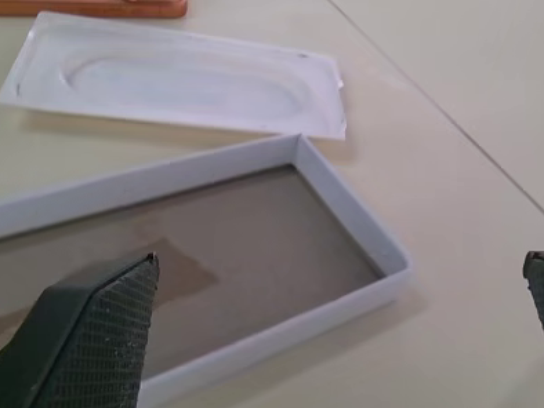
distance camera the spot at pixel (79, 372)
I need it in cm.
About 6.7 cm
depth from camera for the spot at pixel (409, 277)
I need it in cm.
About 23.0 cm
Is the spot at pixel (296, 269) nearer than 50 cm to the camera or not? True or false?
True
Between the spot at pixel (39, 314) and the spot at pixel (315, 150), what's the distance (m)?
About 0.218 m
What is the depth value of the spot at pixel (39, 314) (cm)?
About 7.2 cm
